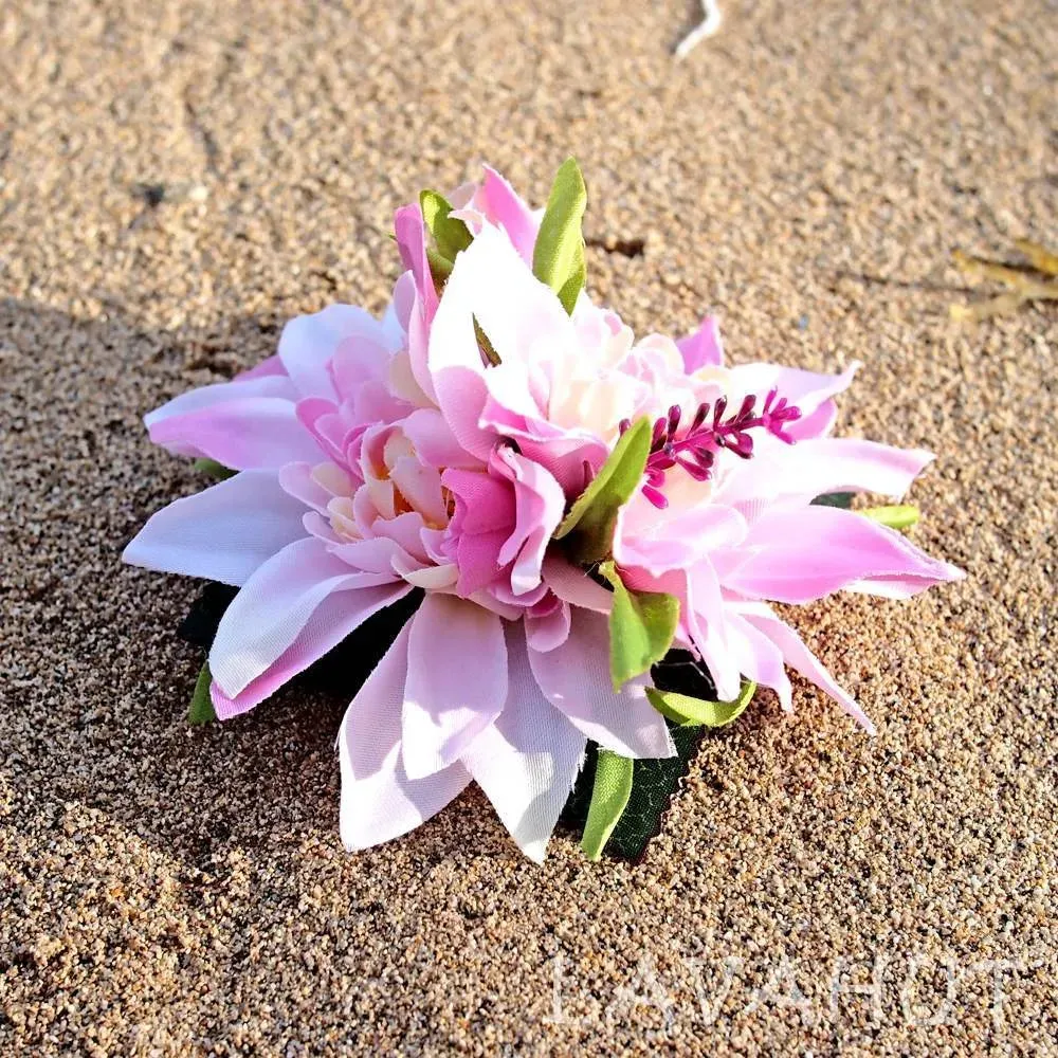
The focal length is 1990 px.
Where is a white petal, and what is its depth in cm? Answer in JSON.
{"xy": [526, 755], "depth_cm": 31.7}
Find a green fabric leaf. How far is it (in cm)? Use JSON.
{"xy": [563, 236], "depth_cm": 32.8}
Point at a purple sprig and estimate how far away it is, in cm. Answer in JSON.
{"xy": [710, 438], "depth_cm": 31.0}
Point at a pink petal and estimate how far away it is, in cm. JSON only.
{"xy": [825, 558], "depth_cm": 32.5}
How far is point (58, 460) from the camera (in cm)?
39.5
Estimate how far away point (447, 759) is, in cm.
30.9
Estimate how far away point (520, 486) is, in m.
0.31
